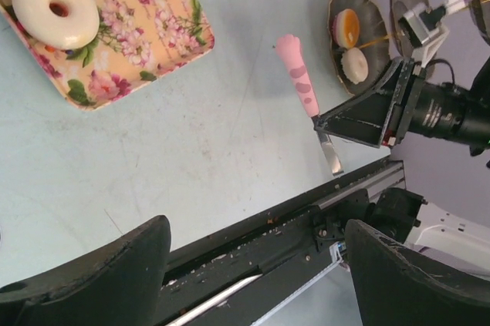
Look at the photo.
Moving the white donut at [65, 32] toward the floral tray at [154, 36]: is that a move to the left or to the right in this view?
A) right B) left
A) right
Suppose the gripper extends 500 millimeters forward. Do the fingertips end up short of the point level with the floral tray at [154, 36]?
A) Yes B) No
B) No
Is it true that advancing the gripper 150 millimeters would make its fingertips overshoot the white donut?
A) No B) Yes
A) No
